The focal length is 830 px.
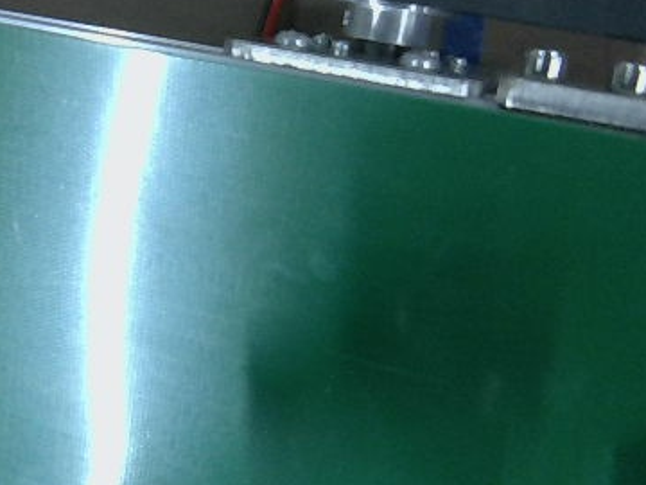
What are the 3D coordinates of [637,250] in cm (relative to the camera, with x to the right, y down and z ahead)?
(5.3, 0.1, 14.6)

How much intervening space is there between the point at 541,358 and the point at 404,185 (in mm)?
40

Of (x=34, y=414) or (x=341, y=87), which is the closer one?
(x=341, y=87)

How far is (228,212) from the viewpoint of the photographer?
16.1 centimetres

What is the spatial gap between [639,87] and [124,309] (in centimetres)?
10.6

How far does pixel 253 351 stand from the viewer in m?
0.167

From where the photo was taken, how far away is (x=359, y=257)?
0.517 ft

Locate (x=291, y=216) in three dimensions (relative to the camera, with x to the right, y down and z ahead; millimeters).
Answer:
(-6, -5, 158)

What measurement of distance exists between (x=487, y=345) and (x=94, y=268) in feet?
0.264

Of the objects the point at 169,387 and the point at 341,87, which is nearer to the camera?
the point at 341,87

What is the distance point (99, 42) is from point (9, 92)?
24mm

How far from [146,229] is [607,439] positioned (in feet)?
0.313

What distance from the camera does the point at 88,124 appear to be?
0.164m

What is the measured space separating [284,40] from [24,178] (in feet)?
0.204

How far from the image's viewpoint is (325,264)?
0.159 m

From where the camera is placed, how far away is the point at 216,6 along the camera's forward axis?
8.81 inches

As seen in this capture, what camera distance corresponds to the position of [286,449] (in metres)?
0.170

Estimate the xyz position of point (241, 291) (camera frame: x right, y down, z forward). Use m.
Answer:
(-0.016, 0.010, 0.164)

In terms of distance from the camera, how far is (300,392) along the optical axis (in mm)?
166

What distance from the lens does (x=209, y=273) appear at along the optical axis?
0.165 m
